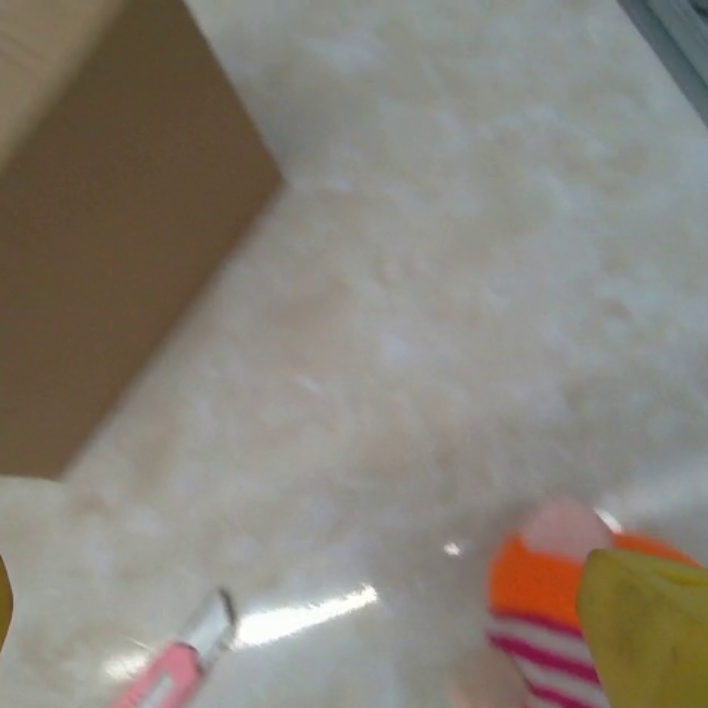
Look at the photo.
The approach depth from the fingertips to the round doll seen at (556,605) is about 7 centimeters.
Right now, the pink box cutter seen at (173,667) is 24 centimeters from the gripper tips.
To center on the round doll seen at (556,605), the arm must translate right.
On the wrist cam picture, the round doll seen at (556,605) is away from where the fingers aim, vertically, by 9 centimeters down.
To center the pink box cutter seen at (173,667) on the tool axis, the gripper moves 6 centimeters left and 20 centimeters down.
